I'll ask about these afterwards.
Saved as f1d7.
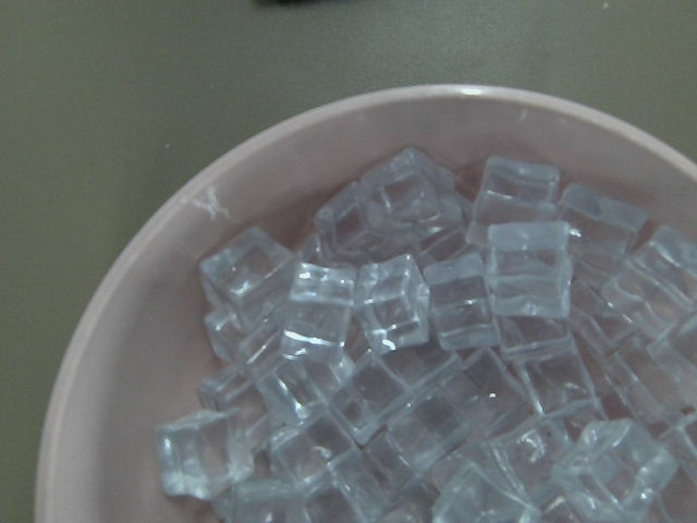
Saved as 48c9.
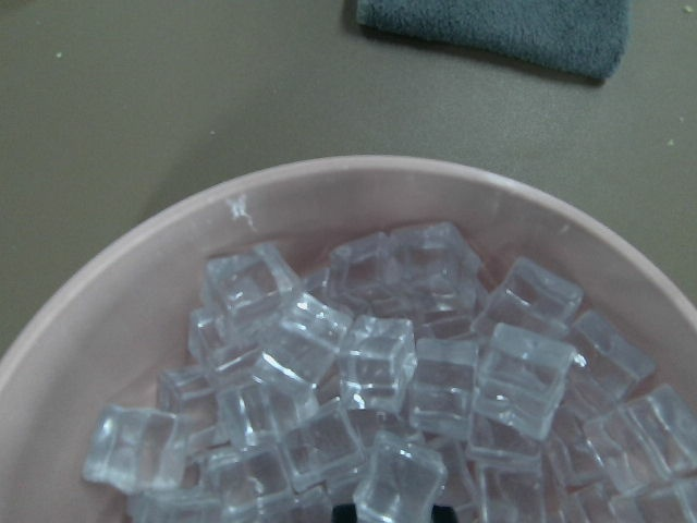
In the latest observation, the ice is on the left.
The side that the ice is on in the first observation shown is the left.
